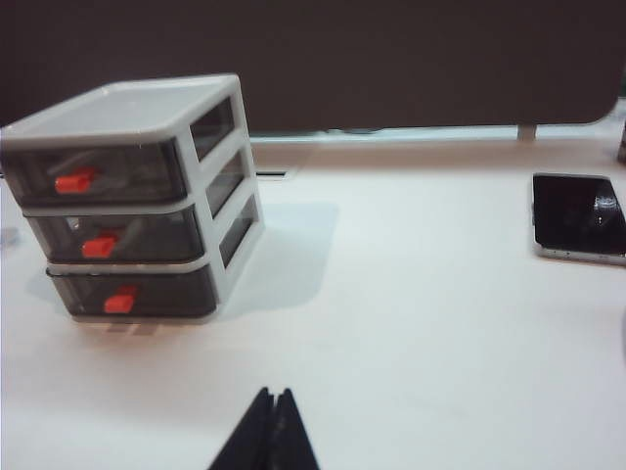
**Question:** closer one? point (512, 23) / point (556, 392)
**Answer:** Looks like point (556, 392).

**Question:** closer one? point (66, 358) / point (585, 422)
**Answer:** Looks like point (585, 422).

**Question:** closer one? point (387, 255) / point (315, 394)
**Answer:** Looks like point (315, 394).

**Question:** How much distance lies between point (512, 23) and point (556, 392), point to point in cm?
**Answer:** Around 45.2cm.

